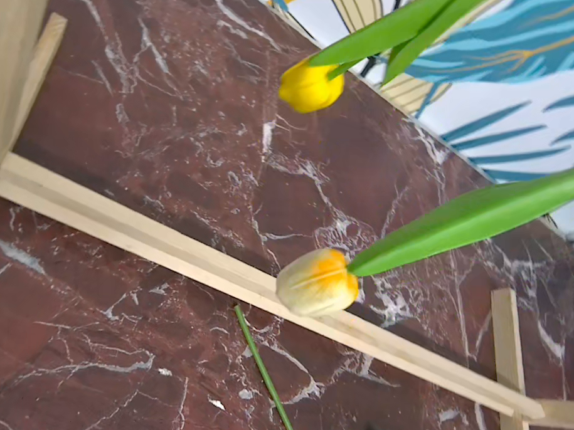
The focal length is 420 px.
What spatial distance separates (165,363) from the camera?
0.303 meters

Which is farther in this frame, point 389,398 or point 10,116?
point 389,398

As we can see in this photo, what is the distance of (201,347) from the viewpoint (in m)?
0.327

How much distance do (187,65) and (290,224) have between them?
17.7 centimetres

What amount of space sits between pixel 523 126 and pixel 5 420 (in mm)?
715

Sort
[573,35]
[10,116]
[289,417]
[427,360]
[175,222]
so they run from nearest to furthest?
1. [10,116]
2. [175,222]
3. [289,417]
4. [427,360]
5. [573,35]

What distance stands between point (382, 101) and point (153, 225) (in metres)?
0.413

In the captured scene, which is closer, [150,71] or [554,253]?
[150,71]

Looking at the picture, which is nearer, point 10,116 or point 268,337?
point 10,116

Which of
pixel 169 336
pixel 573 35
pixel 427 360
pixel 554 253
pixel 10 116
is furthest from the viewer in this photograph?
pixel 554 253

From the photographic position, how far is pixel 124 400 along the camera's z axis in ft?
0.905

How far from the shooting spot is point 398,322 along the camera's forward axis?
1.620 feet

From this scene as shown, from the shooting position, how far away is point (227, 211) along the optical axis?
0.382 meters

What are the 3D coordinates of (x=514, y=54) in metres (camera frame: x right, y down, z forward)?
(0.264, -0.183, 0.592)

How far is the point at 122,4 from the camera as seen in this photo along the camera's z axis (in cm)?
36.7

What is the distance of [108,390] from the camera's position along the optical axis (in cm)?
27.0

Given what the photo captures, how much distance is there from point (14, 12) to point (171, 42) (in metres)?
0.289

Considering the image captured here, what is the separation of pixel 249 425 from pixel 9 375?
0.611 feet

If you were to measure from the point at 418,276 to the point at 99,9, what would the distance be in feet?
1.434

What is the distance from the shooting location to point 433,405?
49.2cm

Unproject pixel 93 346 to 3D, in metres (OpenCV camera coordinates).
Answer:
(-0.134, 0.087, 0.271)

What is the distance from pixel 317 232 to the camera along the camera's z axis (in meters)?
0.452

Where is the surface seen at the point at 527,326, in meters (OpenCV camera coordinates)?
(0.313, 0.143, 0.669)
